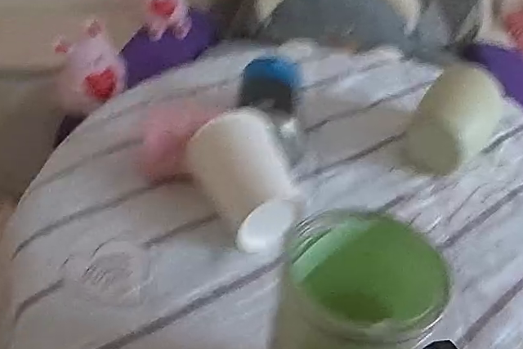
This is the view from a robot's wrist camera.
Question: check: width of the white paper cup near 238,162 < 3 centimetres? Yes or no?
Answer: no

Question: Ranking the striped white cloth and the white paper cup near 238,162 by distance from the camera, which comes out farther?
Answer: the white paper cup

Question: Estimate the actual length of the white paper cup near 238,162. Give it in cm.
Answer: approximately 10.3 centimetres

Question: I want to know how far the white paper cup near 238,162 is from the striped white cloth near 133,339. Give it in cm.
Answer: approximately 13.9 centimetres

